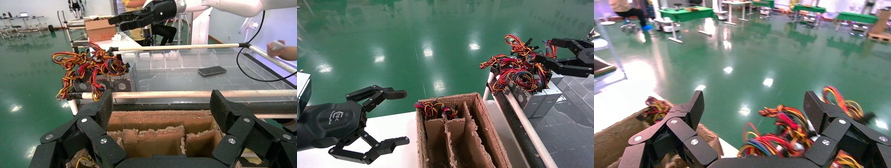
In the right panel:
(1) Using depth, how far is the spot at (791, 139) from the spot at (656, 88)?
A) 4.5 meters
B) 20.9 meters
C) 2.1 meters
D) 9.7 meters
Solution: C
(2) Using depth, how far is the spot at (685, 49) from the spot at (671, 66)?
A) 1.1 meters
B) 0.7 meters
C) 1.8 meters
D) 0.4 meters
Solution: B
(3) Using depth, how far is the spot at (609, 23) from the spot at (743, 118)?
A) 1.4 meters
B) 0.8 meters
C) 4.6 meters
D) 2.6 meters
Solution: C
(4) Which one is more distant from the lens: the spot at (656, 88) or the spot at (685, 49)?
A) the spot at (685, 49)
B) the spot at (656, 88)
Solution: A
